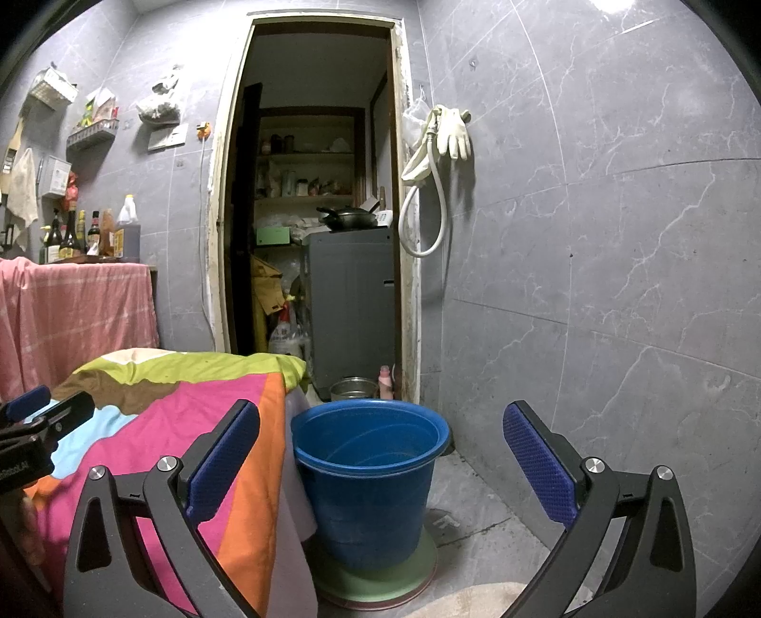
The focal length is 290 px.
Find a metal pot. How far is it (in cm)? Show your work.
Position in the image: (350, 217)
Edges: (322, 218), (376, 219)
Size in the image = √((376 - 322)² + (219 - 218)²) = 54 px
True size ≈ 30.8 cm
Distance = focal length × true size / size in the image = 290 × 30.8 / 54 = 165.4 cm
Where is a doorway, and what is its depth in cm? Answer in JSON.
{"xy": [310, 131], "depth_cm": 203.0}
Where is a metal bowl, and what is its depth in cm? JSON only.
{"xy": [350, 387], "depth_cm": 137.9}
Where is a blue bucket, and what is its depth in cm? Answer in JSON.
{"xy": [365, 456], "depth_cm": 57.7}
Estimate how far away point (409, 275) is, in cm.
107.9
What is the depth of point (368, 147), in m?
2.048
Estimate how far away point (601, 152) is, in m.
0.356
